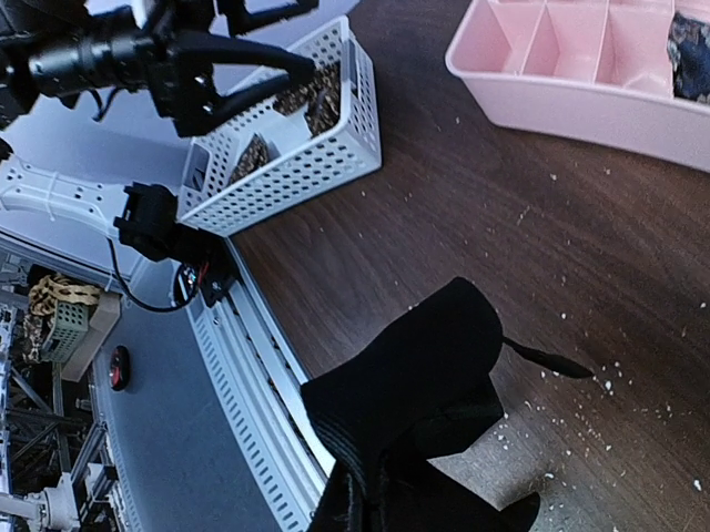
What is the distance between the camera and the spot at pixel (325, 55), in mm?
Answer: roughly 457 mm
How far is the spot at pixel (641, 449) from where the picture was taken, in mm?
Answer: roughly 183 mm
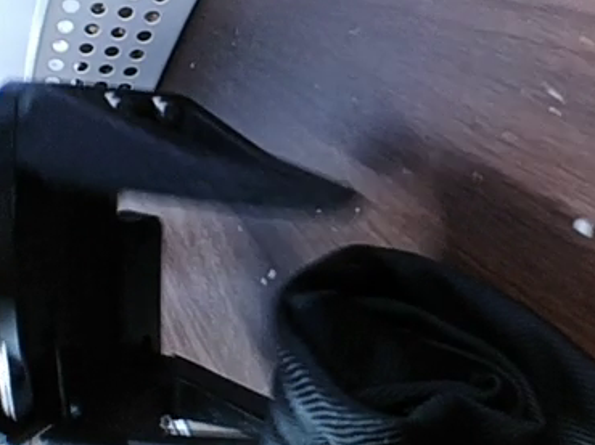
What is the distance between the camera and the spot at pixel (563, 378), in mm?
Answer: roughly 88 mm
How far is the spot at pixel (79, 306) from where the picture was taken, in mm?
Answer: roughly 153 mm
